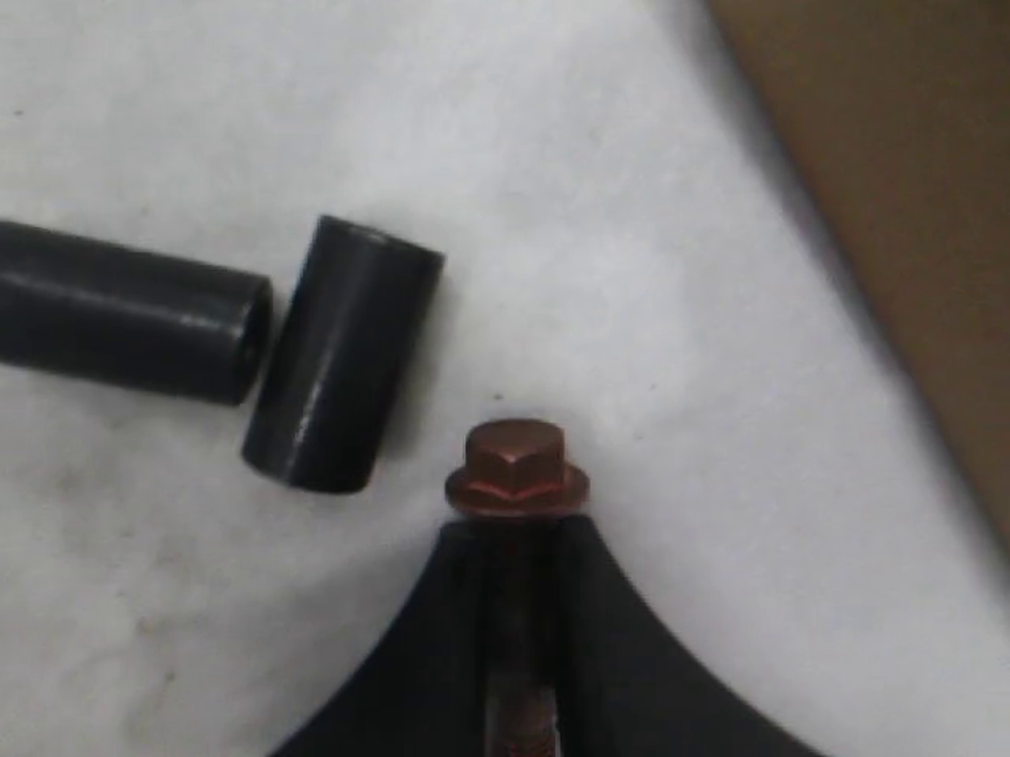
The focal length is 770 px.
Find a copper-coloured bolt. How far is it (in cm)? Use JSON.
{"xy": [518, 469], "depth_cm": 10.0}
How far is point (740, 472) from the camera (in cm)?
11.8
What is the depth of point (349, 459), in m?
0.097
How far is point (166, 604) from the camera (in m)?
0.112
